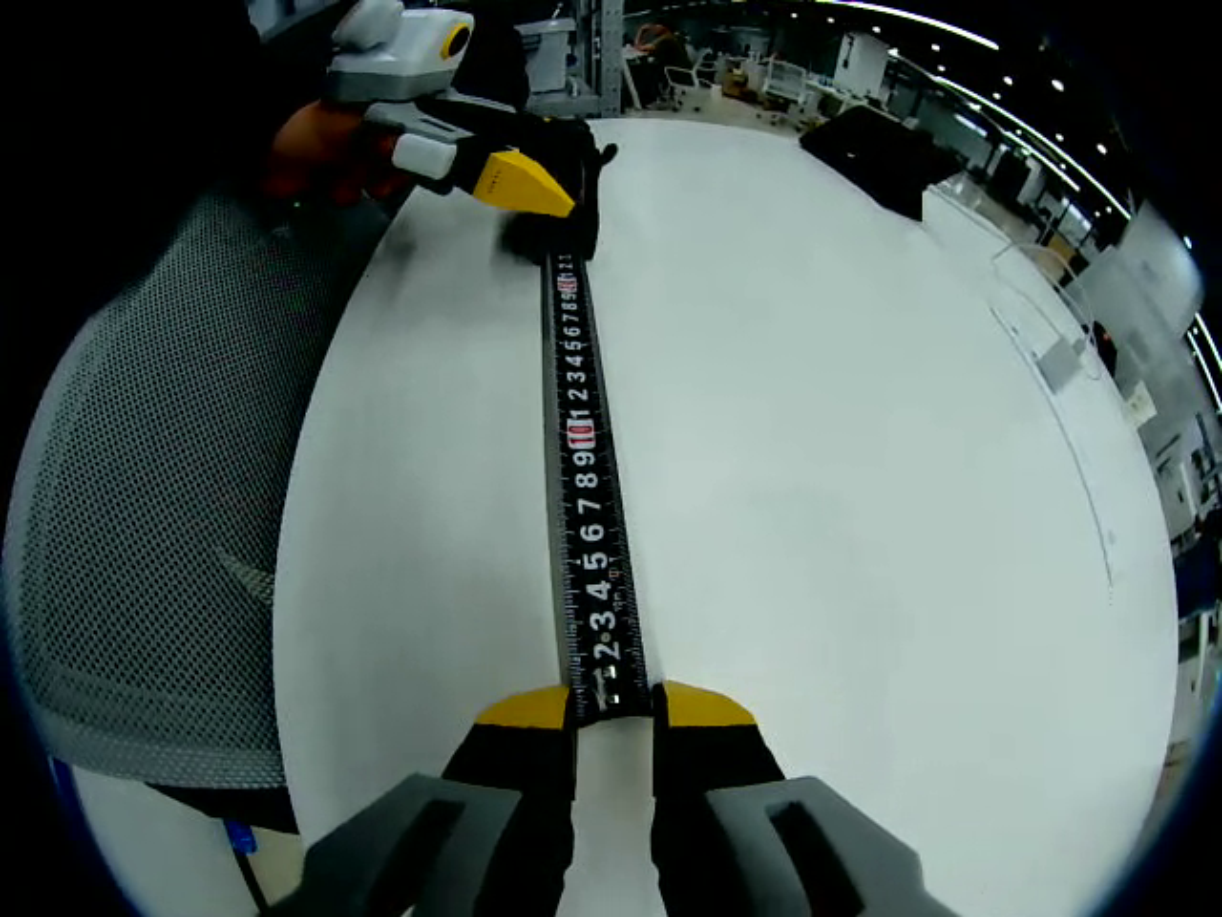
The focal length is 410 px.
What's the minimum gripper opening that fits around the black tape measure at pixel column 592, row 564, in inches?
about 1.0 inches
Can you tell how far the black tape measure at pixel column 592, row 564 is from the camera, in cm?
about 13.1 centimeters
